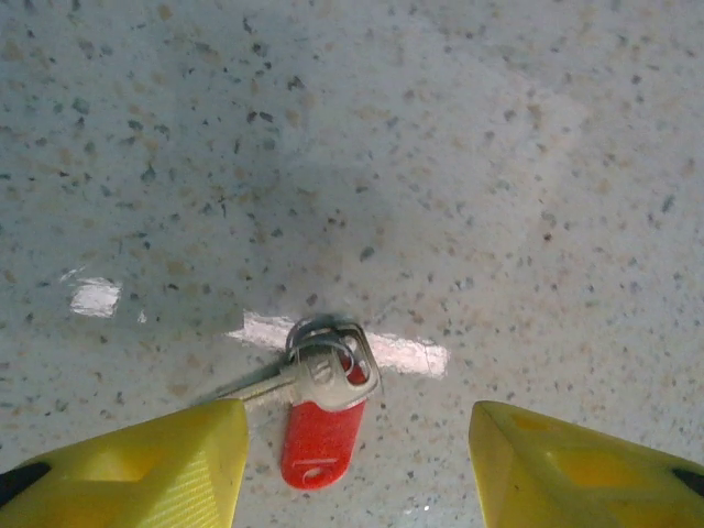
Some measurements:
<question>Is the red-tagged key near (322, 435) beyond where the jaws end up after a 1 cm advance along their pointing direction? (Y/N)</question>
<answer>Y</answer>
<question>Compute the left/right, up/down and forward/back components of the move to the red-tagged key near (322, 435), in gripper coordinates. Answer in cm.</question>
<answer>1.0 cm left, 3.2 cm down, 2.4 cm forward</answer>
